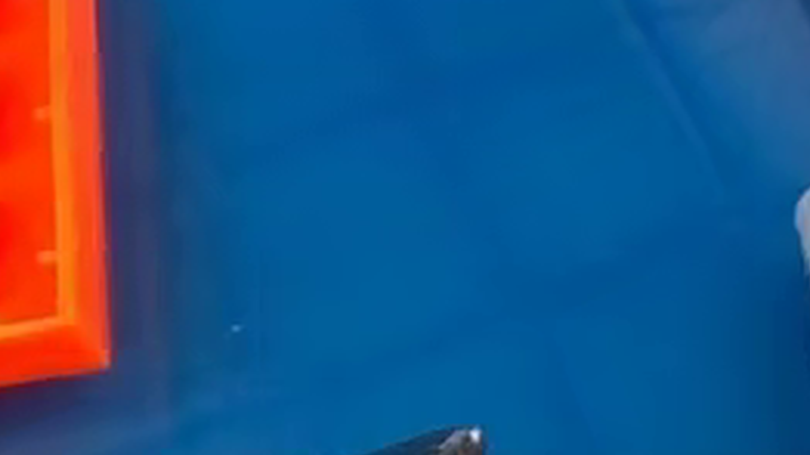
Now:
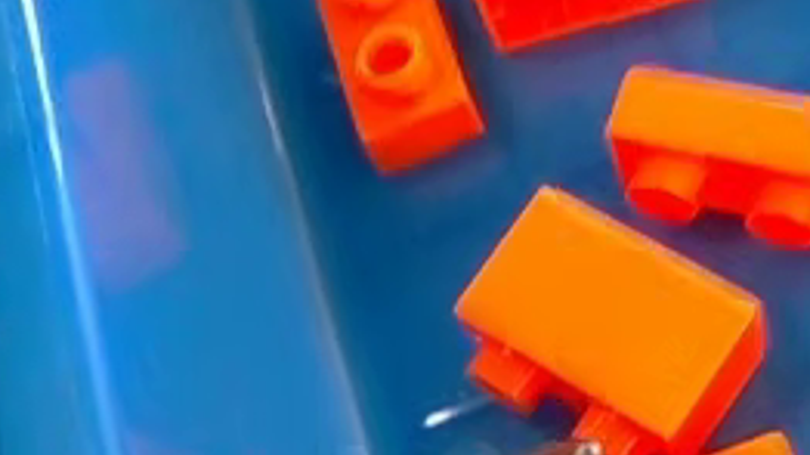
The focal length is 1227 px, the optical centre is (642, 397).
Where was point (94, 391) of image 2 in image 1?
out of view
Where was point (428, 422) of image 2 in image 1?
out of view
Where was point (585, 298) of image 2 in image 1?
out of view
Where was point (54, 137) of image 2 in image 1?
out of view
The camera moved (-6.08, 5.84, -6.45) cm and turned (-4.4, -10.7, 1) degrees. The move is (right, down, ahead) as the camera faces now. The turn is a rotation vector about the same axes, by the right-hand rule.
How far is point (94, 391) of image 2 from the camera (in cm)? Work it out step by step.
Match in image 1: out of view, so can't triangulate
Depth by eye ~ 9.8 cm
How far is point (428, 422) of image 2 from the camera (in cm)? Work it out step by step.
Match in image 1: out of view, so can't triangulate
Depth by eye ~ 15.7 cm
